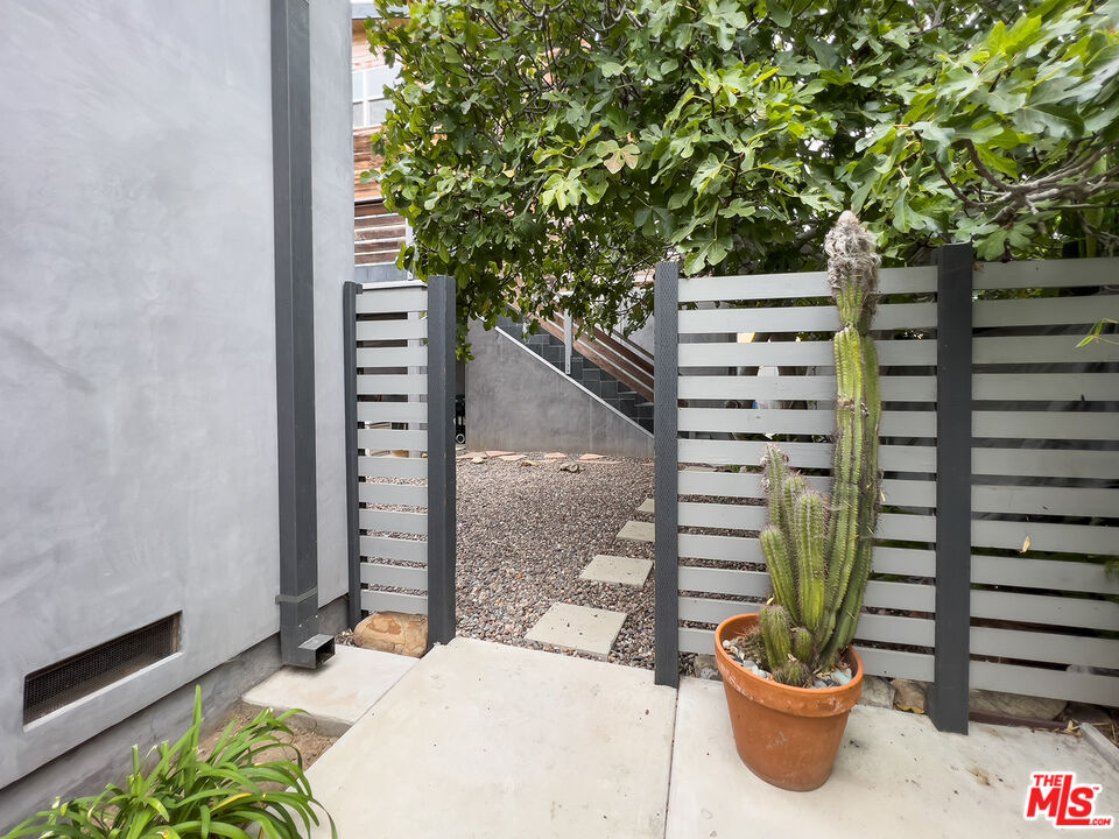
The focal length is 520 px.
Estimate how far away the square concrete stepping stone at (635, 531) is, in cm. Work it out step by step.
Edge pixels: (616, 535), (654, 539)
Physical size ≈ 30.1 cm
Size in pixels = sqrt((654 - 616)^2 + (539 - 535)^2) = 38 px
Distance = focal length * physical size / size in pixels = 520 * 30.1 / 38 = 411.9 cm
